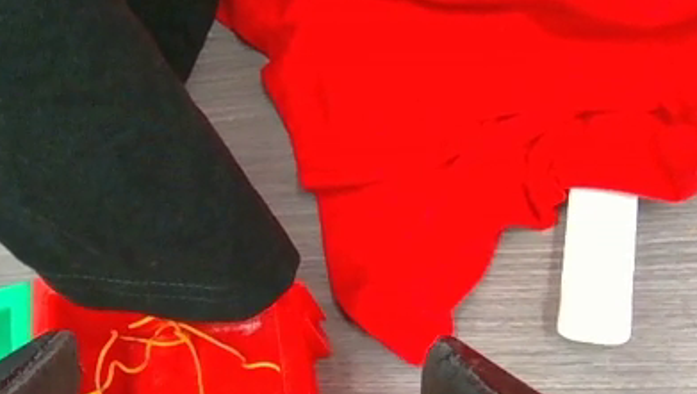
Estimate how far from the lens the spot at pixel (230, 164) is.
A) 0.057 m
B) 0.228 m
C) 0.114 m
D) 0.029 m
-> B
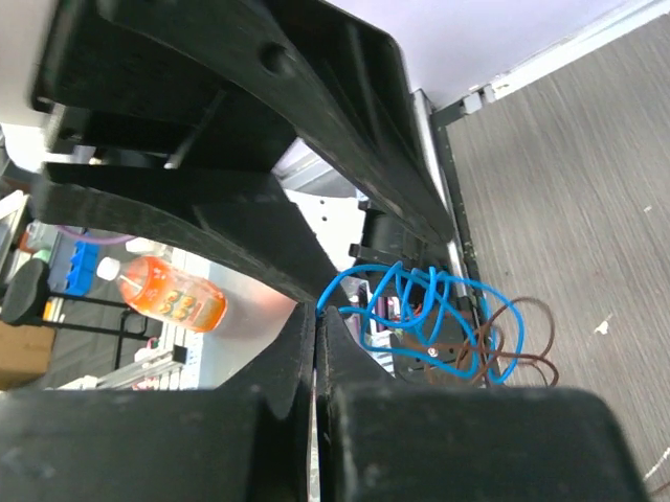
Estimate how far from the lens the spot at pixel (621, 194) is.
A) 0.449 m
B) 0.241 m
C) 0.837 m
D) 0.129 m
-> A
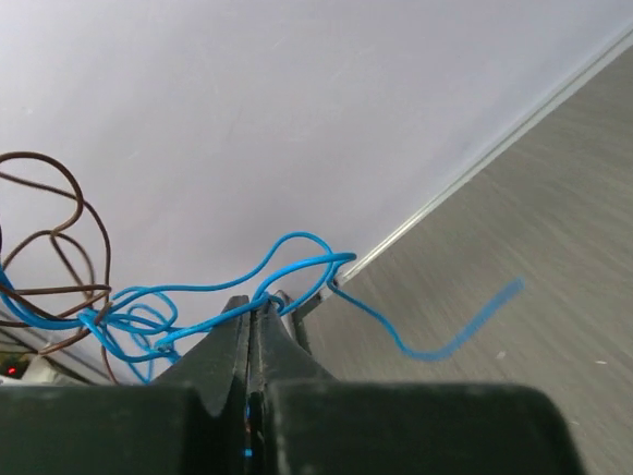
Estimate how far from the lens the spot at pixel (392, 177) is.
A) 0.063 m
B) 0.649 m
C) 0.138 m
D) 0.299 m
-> B
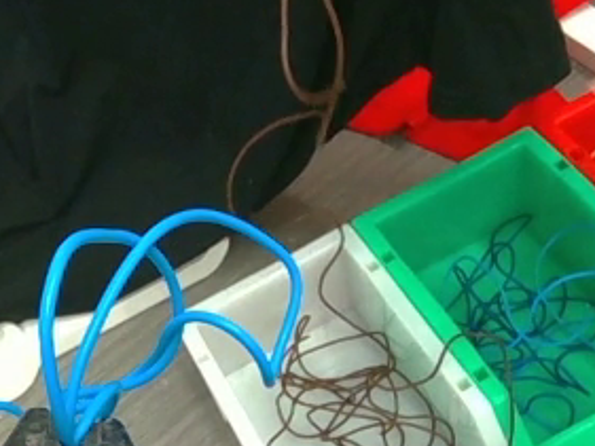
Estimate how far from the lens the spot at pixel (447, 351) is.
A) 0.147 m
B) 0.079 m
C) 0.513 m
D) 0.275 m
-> C
